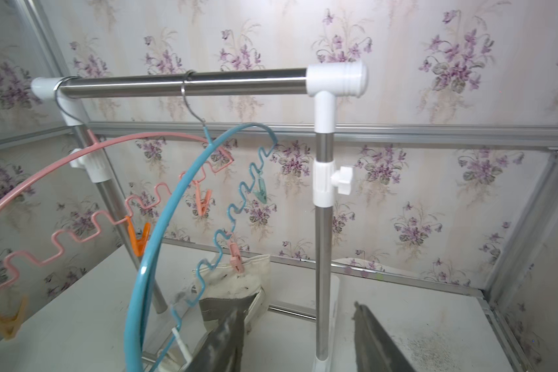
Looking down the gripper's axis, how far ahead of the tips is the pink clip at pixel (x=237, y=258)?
Approximately 24.0 centimeters.
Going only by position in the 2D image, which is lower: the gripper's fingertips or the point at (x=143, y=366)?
The point at (x=143, y=366).
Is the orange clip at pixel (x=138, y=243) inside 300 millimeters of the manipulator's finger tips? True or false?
false
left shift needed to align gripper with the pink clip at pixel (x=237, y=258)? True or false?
true
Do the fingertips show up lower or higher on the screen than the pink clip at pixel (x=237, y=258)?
Lower.
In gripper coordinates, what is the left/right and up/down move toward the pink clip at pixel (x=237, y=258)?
Left 10.6 centimeters, down 19.0 centimeters.
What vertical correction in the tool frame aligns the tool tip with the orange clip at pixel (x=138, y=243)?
Down 17.4 centimeters.
